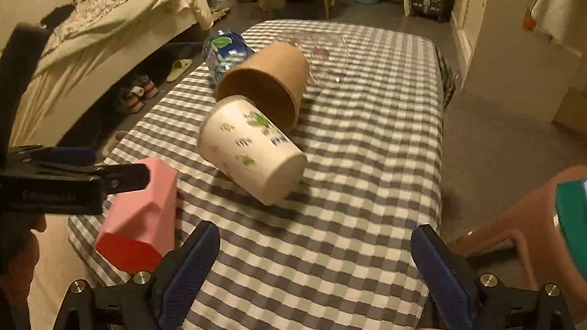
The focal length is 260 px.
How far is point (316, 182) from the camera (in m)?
0.228
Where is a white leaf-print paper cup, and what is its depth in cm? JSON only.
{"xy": [238, 139], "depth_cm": 19.1}
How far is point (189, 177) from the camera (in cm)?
24.1
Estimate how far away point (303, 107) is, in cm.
30.4
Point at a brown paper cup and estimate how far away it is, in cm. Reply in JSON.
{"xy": [273, 77], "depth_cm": 21.5}
